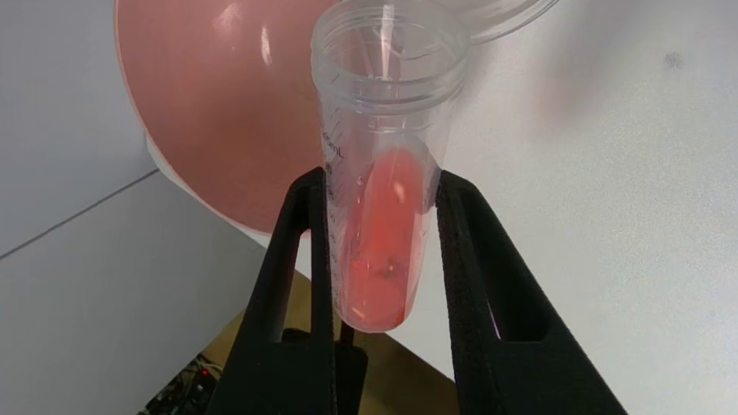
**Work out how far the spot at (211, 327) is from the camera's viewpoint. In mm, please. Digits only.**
733

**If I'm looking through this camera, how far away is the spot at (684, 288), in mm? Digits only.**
244

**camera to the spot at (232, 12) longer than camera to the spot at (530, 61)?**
yes

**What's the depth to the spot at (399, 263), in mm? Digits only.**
134

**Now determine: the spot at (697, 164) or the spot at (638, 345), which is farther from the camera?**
spot at (638, 345)

